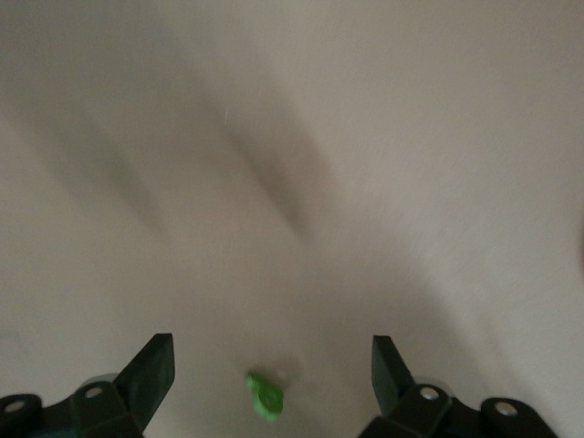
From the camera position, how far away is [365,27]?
18.7cm

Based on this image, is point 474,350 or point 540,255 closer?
point 540,255

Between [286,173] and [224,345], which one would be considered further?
[224,345]

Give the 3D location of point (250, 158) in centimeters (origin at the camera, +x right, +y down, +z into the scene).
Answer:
(-2.7, -3.9, 21.2)

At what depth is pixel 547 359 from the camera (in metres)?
0.259

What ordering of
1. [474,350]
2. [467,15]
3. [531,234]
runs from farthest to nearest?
1. [474,350]
2. [531,234]
3. [467,15]

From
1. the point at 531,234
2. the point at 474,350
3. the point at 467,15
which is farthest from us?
the point at 474,350

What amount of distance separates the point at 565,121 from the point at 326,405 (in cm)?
25.3

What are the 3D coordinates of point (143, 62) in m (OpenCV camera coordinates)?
(-0.084, -0.089, 0.194)

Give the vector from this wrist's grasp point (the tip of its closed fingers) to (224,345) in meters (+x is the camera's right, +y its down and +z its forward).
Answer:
(-0.041, 0.028, 0.095)

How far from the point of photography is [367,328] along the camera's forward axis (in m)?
0.253

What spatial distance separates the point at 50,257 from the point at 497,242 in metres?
0.297

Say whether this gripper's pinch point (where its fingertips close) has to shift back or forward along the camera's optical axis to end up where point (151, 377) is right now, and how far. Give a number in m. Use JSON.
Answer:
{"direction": "back", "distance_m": 0.035}

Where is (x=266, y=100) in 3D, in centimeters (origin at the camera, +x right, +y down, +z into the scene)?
(-1.6, -6.9, 20.1)

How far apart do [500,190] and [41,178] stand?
28.4cm

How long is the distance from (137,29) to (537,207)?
0.256 metres

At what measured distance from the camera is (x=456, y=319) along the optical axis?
0.248m

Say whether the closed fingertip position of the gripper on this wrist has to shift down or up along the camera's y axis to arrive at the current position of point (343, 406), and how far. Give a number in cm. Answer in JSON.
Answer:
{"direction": "down", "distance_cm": 8.3}

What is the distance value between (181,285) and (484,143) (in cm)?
21.3

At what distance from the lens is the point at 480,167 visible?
0.694 ft

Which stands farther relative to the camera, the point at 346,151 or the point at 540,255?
the point at 540,255

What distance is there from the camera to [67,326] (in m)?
0.256

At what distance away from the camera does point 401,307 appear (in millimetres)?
246

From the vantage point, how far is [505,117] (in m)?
0.202

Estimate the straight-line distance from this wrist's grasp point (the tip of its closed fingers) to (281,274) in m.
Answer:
0.080

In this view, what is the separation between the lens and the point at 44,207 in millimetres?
224

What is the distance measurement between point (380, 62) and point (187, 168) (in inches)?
5.00
